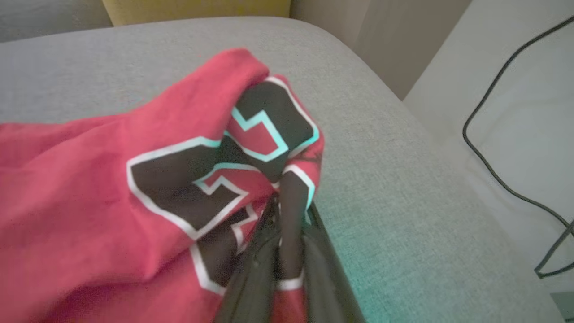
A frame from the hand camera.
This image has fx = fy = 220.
Operator: Is the spot at [405, 89] farther from the camera than the sofa seat at [358, 242], or is it the other way around? Reply in plain English.
Robot: The spot at [405, 89] is further.
Operator: Find the distance between the sofa seat at [358, 242] and the spot at [167, 30]. [cm] Reply in plain English.
Robot: Around 27.1 cm.
Operator: what is distance of the spot at [96, 13] to the camera
[cm] Reply in plain English.
Robot: It's roughly 34.8 cm from the lens.
Operator: Who is nearer to the camera, the spot at [484, 13] or the spot at [403, 217]? Reply in plain English.
Robot: the spot at [403, 217]
Operator: What's farther from the viewpoint: the spot at [167, 30] or the spot at [91, 70]? Reply in plain English.
Robot: The farther one is the spot at [167, 30].
